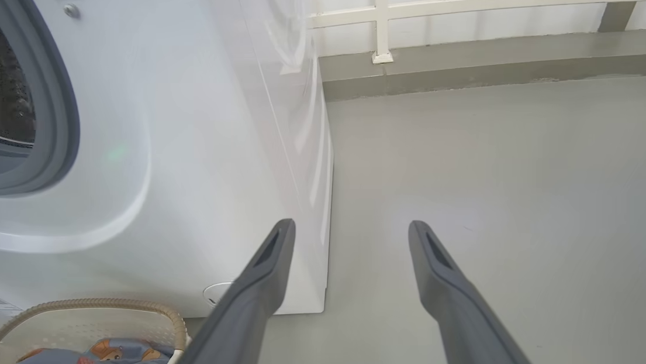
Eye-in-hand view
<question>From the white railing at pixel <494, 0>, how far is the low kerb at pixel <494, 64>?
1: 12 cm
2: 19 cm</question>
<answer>2</answer>
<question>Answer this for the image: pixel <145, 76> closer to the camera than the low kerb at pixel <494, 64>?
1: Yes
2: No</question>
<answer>1</answer>
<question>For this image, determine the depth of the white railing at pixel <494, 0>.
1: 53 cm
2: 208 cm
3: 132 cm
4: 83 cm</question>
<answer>4</answer>
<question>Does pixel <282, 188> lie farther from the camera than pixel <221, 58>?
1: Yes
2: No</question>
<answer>1</answer>
